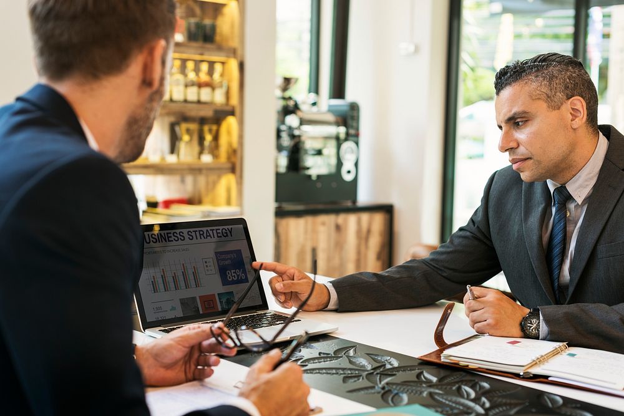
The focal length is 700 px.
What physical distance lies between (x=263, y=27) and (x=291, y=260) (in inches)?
60.3

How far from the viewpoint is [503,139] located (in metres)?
2.06

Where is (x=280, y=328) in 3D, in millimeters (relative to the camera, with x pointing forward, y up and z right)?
(1630, -281, -74)

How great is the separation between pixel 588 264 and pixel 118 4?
4.70ft

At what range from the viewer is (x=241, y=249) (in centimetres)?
175

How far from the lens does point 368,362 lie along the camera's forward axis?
1.43 m

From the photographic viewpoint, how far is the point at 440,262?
2.12 metres

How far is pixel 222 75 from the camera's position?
173 inches

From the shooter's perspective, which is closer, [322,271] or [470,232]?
[470,232]

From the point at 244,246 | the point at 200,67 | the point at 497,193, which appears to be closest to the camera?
the point at 244,246

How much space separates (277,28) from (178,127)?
60.3 inches

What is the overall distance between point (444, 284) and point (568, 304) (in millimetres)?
354

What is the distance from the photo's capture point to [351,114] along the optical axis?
5.09 m

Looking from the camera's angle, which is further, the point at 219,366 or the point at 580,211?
the point at 580,211

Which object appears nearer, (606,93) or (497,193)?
(497,193)

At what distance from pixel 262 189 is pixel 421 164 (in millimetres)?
1388

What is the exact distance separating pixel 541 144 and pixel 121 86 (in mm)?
1363

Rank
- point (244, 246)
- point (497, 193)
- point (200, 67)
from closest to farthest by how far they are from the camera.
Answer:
point (244, 246) → point (497, 193) → point (200, 67)

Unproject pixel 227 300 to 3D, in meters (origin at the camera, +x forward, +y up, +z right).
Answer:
(1.71, -0.23, -0.21)

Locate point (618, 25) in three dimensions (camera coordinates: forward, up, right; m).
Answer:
(4.57, 1.19, 2.01)

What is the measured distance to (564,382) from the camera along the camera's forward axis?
4.29 ft

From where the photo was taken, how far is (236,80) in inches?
171

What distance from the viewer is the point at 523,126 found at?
2.03 meters
